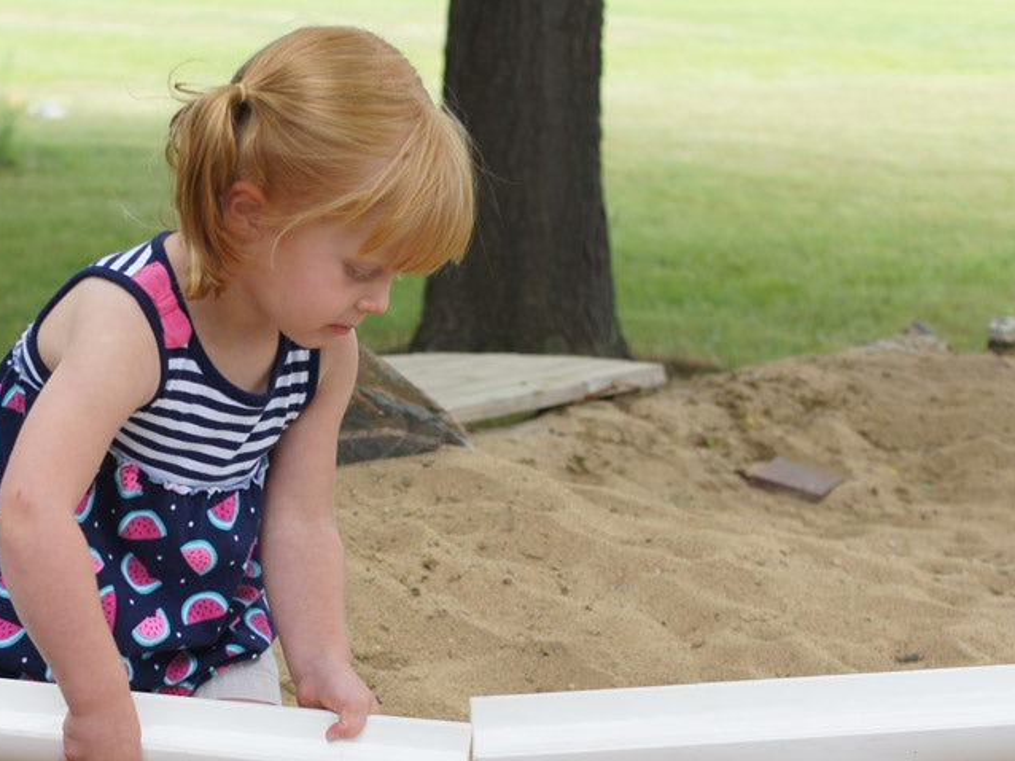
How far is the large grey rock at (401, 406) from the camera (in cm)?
439.8
